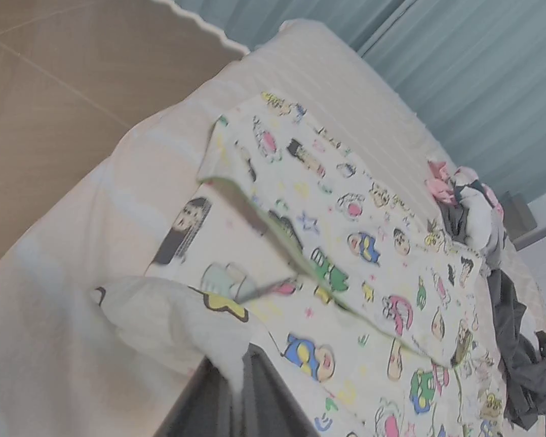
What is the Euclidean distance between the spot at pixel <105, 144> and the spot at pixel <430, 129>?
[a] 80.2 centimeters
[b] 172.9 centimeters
b

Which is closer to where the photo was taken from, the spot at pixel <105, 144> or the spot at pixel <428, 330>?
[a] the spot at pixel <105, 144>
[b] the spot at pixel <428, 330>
b

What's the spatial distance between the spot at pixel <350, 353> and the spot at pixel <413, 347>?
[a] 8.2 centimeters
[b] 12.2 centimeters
b

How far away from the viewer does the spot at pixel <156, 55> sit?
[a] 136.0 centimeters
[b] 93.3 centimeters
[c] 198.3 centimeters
b

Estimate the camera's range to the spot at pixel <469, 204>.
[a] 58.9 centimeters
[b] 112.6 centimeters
a

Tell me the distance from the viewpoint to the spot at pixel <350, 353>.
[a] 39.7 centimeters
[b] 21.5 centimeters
b

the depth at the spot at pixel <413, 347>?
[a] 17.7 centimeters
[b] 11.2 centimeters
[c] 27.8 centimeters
c

